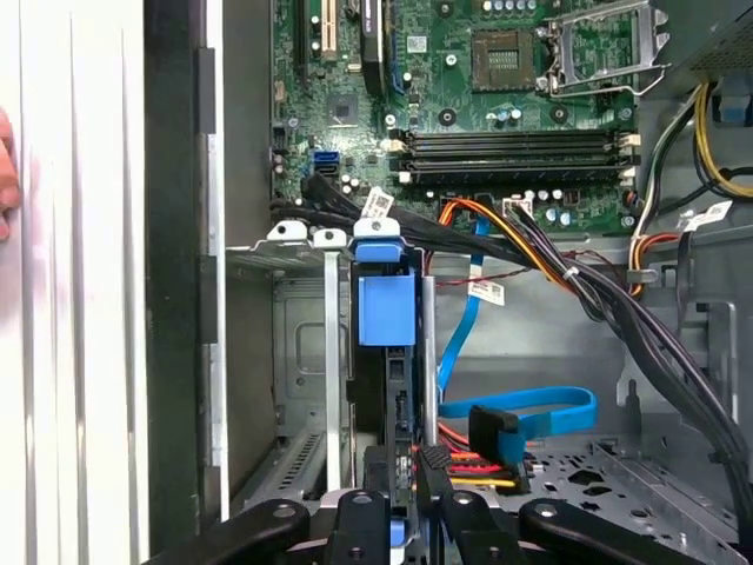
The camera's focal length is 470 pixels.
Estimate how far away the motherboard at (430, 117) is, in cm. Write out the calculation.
Physical size ≈ 24.7 cm
Opposite edges: (273, 117), (635, 117)
Size in the image = 635 - 273 = 362 px
Depth = focal length * physical size / size in the image = 470 * 24.7 / 362 = 32.1 cm
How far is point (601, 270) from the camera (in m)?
0.321
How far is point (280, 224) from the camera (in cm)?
18.0
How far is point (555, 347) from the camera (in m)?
0.332
